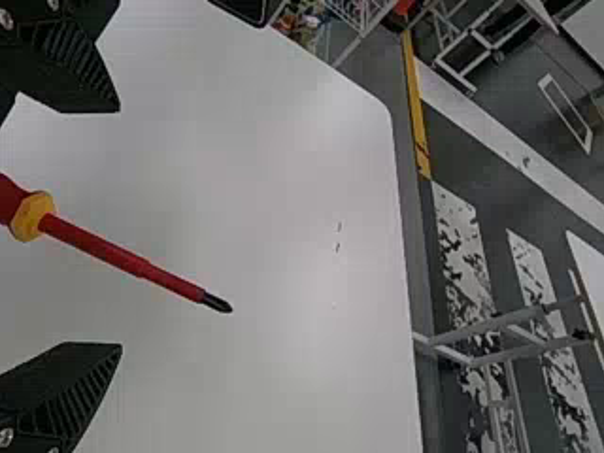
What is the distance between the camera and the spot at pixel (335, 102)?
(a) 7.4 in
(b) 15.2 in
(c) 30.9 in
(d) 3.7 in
(c)
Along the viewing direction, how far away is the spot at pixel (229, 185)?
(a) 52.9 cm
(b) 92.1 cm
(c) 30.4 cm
(a)
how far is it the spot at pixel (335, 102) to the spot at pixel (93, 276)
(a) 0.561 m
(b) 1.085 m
(a)
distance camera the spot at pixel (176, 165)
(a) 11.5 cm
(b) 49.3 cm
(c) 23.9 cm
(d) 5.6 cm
(b)
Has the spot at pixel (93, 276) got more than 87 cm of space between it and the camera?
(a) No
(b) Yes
(a)
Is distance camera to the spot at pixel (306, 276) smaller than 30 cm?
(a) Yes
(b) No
(b)
